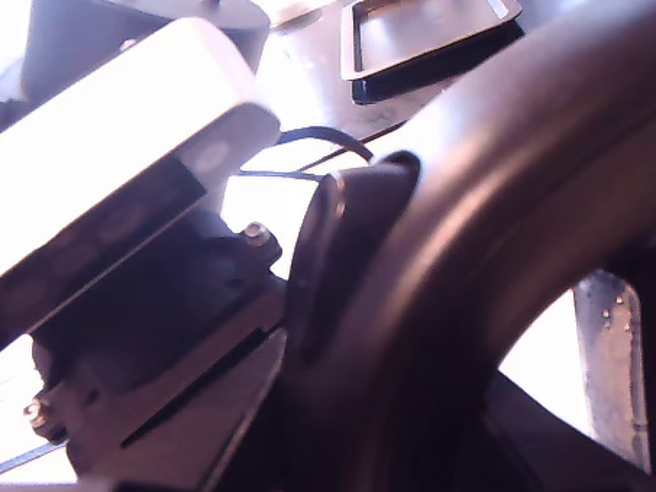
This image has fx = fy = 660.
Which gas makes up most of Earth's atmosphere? Nitrogen
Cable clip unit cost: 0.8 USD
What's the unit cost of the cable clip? The cable clip costs 0.8 USD per unit.
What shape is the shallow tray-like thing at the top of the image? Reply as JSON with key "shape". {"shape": "rectangular with rounded corners"}
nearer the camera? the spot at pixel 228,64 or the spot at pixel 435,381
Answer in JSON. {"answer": "spot at pixel 435,381"}
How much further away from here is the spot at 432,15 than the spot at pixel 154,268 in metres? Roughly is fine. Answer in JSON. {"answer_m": 0.68}
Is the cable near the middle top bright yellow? No, it's dark.
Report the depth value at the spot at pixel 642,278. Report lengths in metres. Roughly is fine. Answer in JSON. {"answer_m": 0.10}
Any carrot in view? No, none visible.
